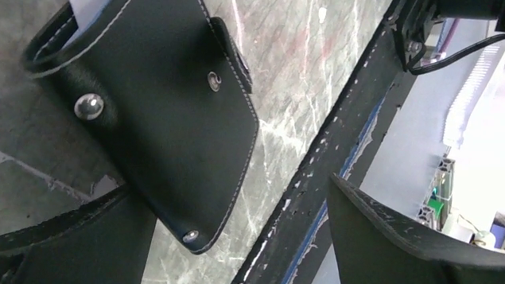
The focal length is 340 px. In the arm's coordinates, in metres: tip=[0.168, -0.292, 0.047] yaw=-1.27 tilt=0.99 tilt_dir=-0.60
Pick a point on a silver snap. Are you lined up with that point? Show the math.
Silver snap: at (88, 106)
Going straight down, the gripper lands at: (233, 176)
Offset right in the picture ≈ -0.062 m
Offset up in the picture ≈ 0.044 m
Picture right, in the arm's axes = (cos(yaw), sin(yaw)) = (cos(-1.27), sin(-1.27)) = (0.296, -0.955)
Picture up, in the arm's axes = (-sin(yaw), cos(yaw)) = (0.955, 0.296)
Move = offset right × picture right + offset up × picture up = -0.062 × (0.296, -0.955) + 0.044 × (0.955, 0.296) = (0.024, 0.072) m
Goal = tip + move = (0.168, -0.292) + (0.024, 0.072) = (0.192, -0.220) m
Distance to move = √(0.024² + 0.072²) = 0.076 m
Lined up (within 0.02 m)? 0.076 ≥ 0.02, so no
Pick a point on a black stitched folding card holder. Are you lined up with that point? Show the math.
Black stitched folding card holder: at (137, 59)
Going straight down, the gripper lands at: (233, 176)
Offset right in the picture ≈ -0.044 m
Offset up in the picture ≈ 0.055 m
Picture right, in the arm's axes = (cos(yaw), sin(yaw)) = (cos(-1.27), sin(-1.27)) = (0.296, -0.955)
Picture up, in the arm's axes = (-sin(yaw), cos(yaw)) = (0.955, 0.296)
Move = offset right × picture right + offset up × picture up = -0.044 × (0.296, -0.955) + 0.055 × (0.955, 0.296) = (0.040, 0.058) m
Goal = tip + move = (0.168, -0.292) + (0.040, 0.058) = (0.208, -0.234) m
Distance to move = √(0.040² + 0.058²) = 0.070 m
Lined up (within 0.02 m)? 0.070 ≥ 0.02, so no
